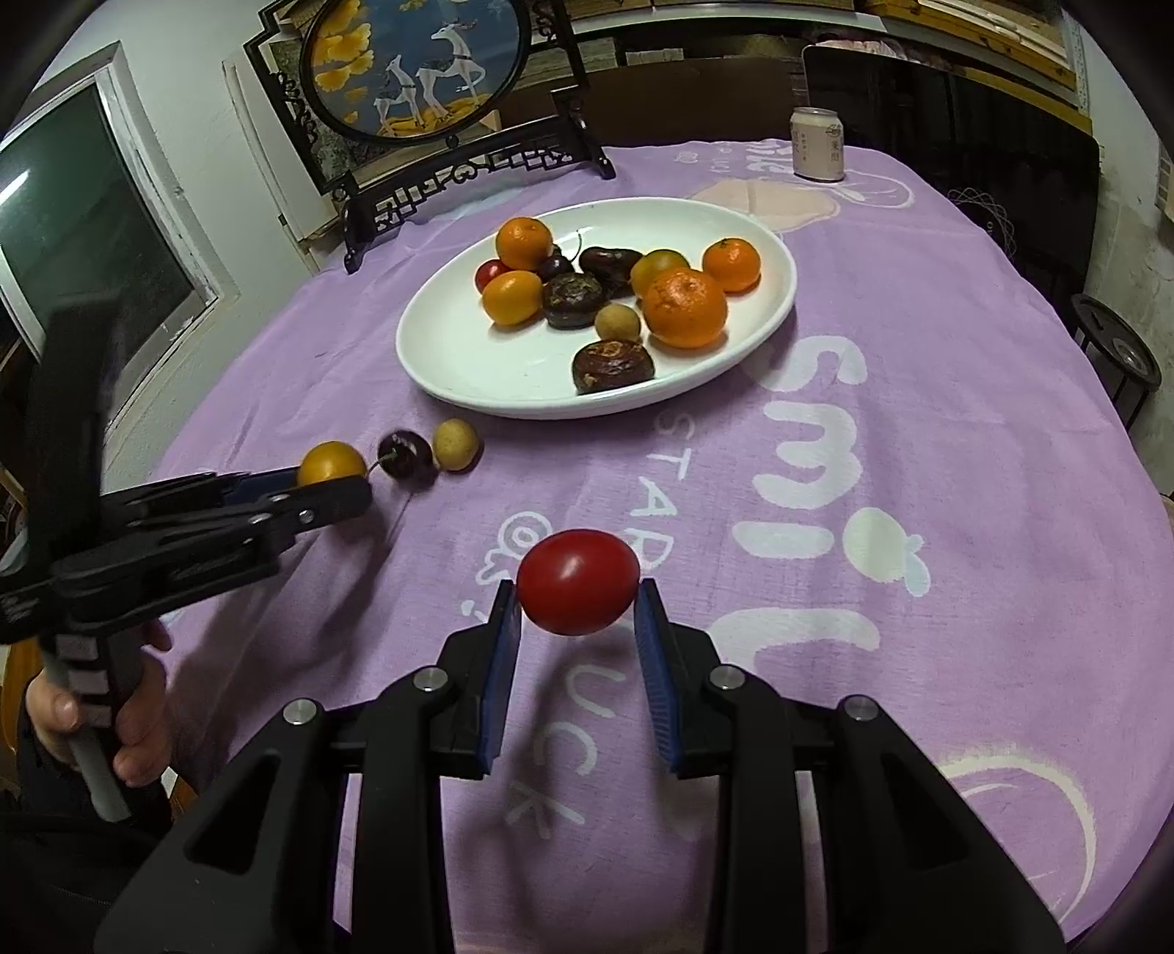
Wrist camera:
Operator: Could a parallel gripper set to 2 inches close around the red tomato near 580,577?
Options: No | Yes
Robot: Yes
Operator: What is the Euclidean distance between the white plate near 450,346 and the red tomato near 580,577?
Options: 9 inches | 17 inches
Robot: 9 inches
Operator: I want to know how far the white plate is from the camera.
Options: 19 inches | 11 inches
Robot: 11 inches
